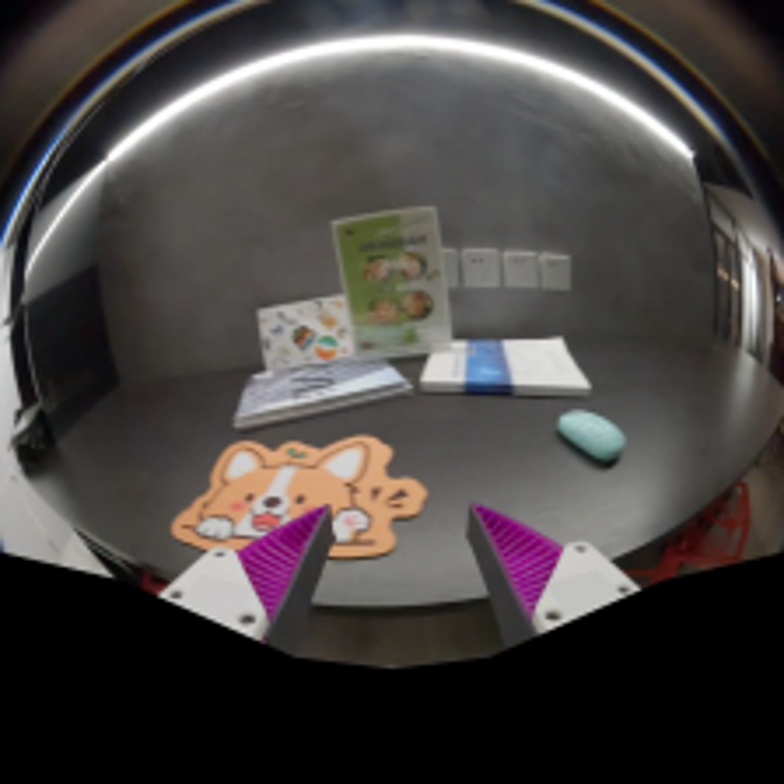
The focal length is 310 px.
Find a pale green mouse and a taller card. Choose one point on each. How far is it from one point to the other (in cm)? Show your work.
Pale green mouse: at (593, 435), depth ≈ 31.4 cm
Taller card: at (393, 278), depth ≈ 59.4 cm
Offset across the image ≈ 37.4 cm
Depth offset = 59.4 − 31.4 = 28.0 cm
Straight-line distance = √(offset across the image² + depth offset²) = √(37.4² + 28.0²) = 46.7 cm
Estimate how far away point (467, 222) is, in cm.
60.7
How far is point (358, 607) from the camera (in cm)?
19.4
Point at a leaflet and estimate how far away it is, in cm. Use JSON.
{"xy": [309, 334], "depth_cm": 67.8}
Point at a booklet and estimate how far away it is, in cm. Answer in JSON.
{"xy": [509, 365], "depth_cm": 53.8}
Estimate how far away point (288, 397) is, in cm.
52.6
